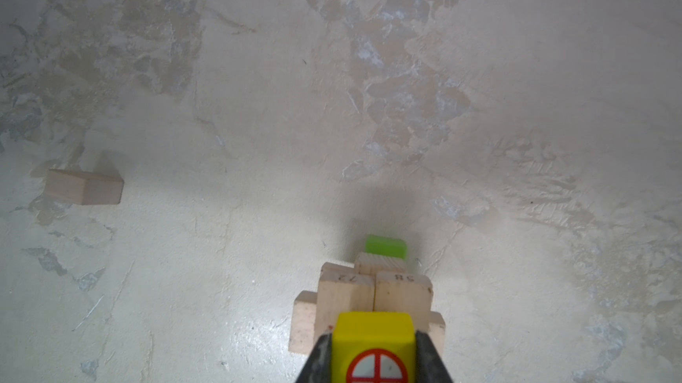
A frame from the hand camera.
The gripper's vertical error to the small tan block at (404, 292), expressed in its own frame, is 4 millimeters up.
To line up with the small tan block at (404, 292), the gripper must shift right.
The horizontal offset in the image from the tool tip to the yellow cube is 1 millimeter to the right.
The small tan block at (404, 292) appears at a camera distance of 114 millimeters.
